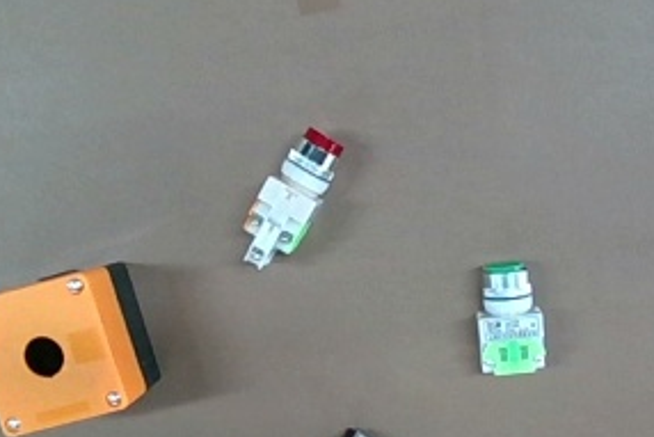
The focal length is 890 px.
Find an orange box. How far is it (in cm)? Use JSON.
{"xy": [62, 346], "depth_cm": 47.2}
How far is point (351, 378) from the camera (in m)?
0.544
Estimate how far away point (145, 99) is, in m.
0.510
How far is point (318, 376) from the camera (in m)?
0.544
